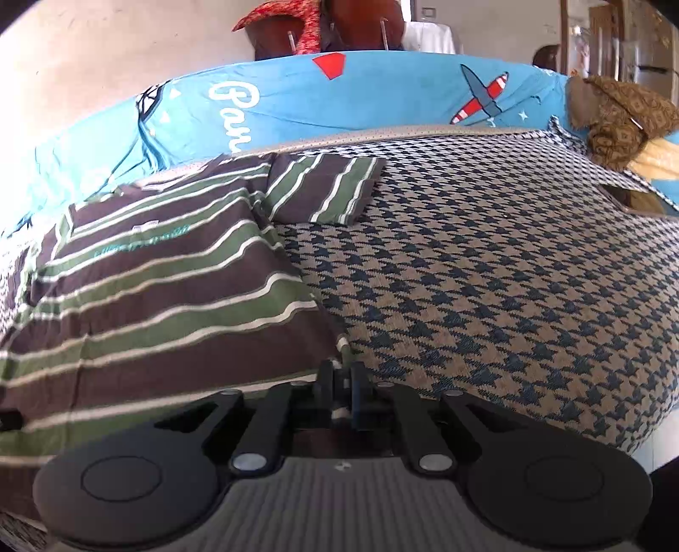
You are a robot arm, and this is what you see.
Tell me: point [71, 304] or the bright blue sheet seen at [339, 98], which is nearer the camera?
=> Point [71, 304].
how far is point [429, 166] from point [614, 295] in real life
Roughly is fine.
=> 29cm.
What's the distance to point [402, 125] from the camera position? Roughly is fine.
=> 51cm.
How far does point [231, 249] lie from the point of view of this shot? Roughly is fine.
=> 26cm.
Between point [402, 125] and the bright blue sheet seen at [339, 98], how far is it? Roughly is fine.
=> 12cm.
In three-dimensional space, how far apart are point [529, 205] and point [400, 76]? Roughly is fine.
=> 35cm.
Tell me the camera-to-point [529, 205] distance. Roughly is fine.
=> 31cm.
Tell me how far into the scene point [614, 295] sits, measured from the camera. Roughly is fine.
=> 19cm.
